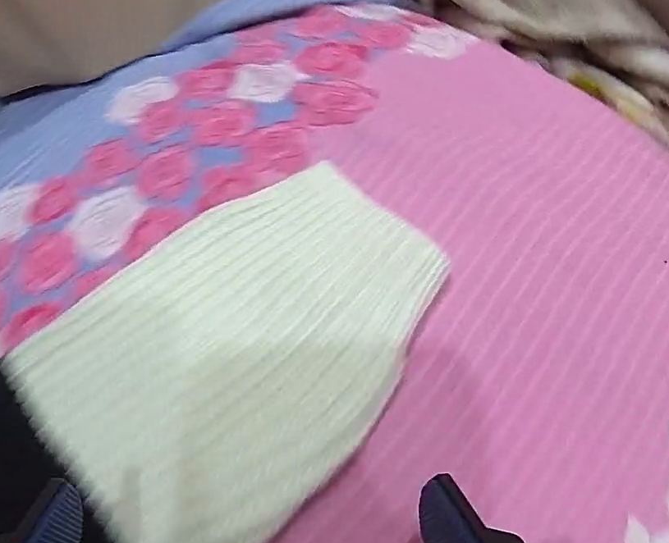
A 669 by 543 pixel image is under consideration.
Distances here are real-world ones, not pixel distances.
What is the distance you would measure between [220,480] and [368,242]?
3.92 inches

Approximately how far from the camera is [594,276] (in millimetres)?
173

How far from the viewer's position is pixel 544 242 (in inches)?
7.19

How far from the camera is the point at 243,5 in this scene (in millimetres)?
307

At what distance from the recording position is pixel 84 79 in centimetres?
28.9

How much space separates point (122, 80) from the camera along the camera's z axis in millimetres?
286

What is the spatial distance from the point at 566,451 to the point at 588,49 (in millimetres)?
232

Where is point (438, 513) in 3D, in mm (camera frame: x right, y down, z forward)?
(24, 49, 98)

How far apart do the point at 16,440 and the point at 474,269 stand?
182 millimetres

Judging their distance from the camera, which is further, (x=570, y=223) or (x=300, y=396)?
(x=570, y=223)

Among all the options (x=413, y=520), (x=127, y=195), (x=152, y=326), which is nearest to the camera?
(x=413, y=520)

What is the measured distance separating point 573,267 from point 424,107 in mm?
104

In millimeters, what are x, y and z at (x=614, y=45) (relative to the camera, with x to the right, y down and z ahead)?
(163, -132, 238)

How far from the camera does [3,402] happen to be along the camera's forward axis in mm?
169

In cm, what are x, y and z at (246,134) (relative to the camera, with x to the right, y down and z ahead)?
(-4.0, -6.6, 23.7)

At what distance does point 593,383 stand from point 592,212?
0.245 ft

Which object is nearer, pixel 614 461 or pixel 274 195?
pixel 614 461

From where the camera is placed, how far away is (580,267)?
175 millimetres

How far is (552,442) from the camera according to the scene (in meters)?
0.141

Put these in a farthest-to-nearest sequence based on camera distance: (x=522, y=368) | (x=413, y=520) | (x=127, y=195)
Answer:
1. (x=127, y=195)
2. (x=522, y=368)
3. (x=413, y=520)

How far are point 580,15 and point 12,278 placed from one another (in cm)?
32.8

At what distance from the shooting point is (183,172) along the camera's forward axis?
22.8 cm

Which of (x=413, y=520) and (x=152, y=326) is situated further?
(x=152, y=326)
